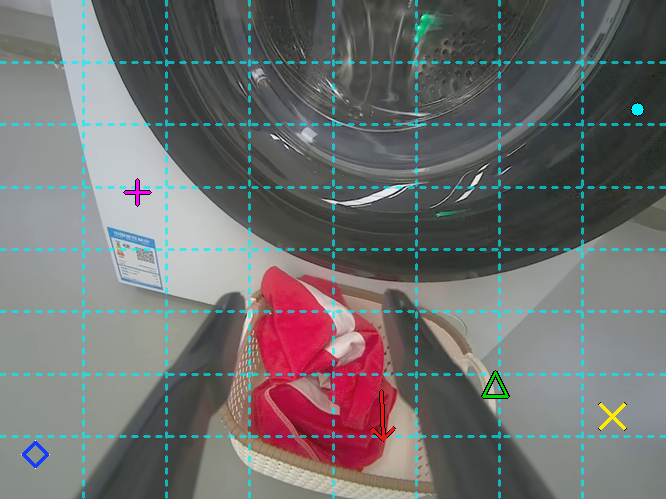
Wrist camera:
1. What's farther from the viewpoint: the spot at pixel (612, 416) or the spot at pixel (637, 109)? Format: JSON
{"value": "spot at pixel (612, 416)"}
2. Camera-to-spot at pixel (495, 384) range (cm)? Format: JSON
{"value_cm": 62.8}
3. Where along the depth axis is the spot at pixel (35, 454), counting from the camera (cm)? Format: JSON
{"value_cm": 38.6}
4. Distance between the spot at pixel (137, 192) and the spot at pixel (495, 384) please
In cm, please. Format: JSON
{"value_cm": 64.6}
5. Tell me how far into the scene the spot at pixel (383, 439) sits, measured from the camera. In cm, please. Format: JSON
{"value_cm": 47.6}
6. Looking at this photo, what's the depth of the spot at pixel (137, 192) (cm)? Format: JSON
{"value_cm": 44.5}
